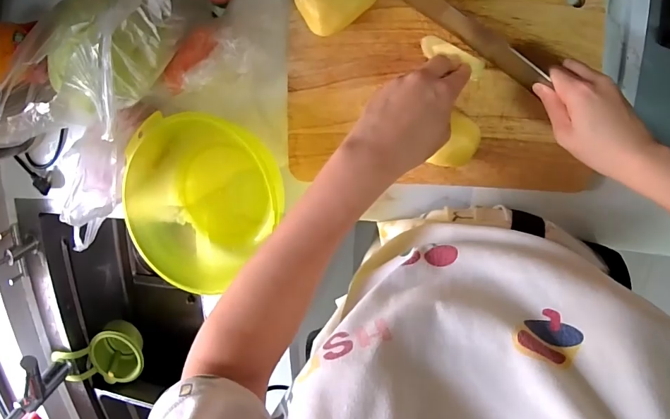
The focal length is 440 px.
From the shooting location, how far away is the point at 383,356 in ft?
0.803

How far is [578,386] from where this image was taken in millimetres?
188

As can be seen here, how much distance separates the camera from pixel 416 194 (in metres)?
0.502

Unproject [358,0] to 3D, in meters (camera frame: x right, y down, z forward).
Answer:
(0.014, -0.211, 0.406)

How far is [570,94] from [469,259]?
0.528 feet

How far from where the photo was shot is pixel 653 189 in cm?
27.5

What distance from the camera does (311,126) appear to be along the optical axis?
494mm

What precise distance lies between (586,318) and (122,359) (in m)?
0.917

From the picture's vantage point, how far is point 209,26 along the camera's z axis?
467 millimetres

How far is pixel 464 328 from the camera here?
25.0 centimetres

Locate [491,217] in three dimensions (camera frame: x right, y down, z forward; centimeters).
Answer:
(14.7, 0.6, 39.3)

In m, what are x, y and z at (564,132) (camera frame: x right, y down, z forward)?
(0.190, -0.071, 0.329)

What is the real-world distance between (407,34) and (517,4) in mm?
125

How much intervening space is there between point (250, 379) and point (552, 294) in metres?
0.252

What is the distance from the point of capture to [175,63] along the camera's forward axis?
47.1 cm

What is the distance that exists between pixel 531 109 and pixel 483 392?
0.335 metres

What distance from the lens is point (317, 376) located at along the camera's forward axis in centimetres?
25.0
